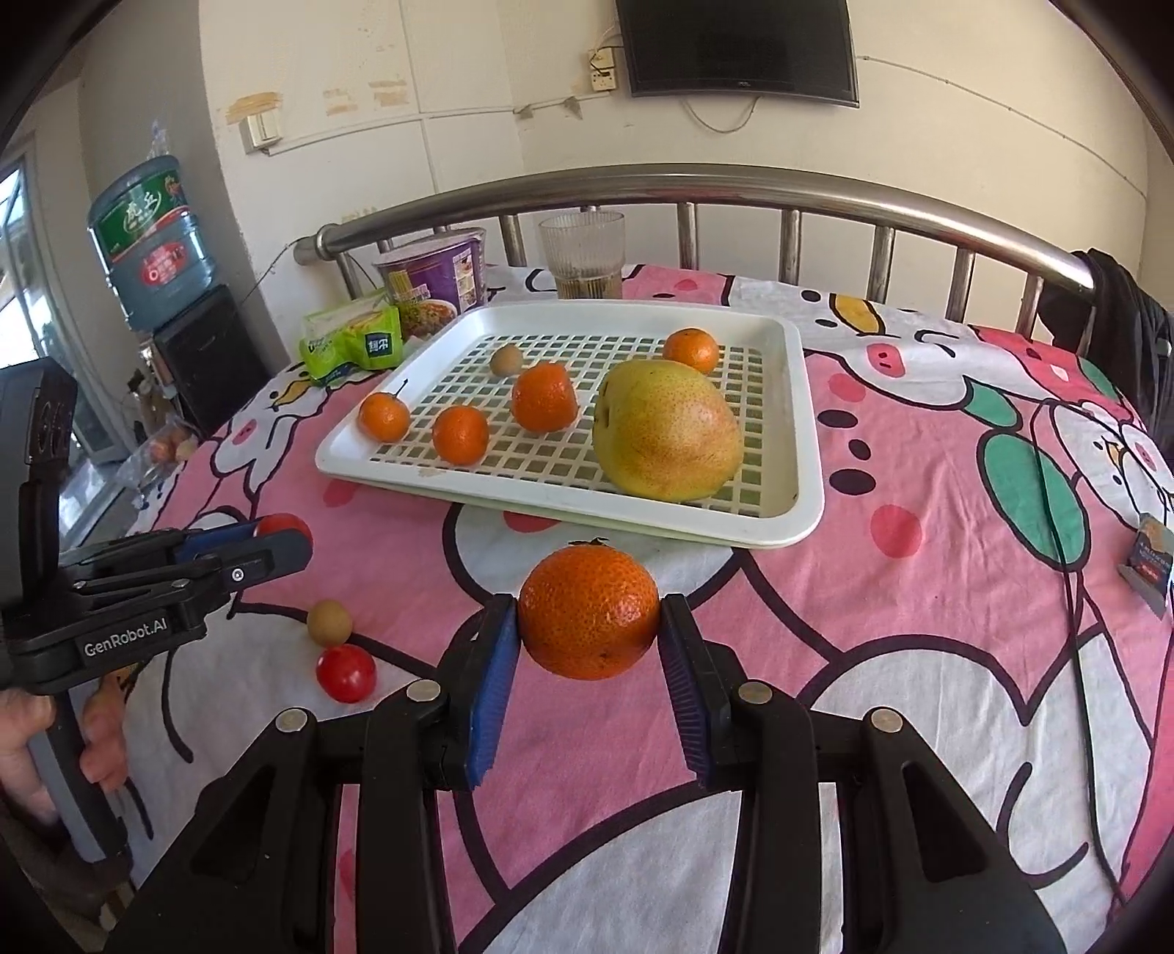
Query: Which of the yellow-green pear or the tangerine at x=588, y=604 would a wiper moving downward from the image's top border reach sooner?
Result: the yellow-green pear
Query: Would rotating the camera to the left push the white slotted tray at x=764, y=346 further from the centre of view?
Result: yes
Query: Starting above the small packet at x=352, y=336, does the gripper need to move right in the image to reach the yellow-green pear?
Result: yes
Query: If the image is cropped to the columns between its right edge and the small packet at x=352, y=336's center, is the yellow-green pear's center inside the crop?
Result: yes
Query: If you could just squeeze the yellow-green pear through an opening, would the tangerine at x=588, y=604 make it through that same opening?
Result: yes
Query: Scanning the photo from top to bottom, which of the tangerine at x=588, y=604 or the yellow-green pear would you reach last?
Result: the tangerine
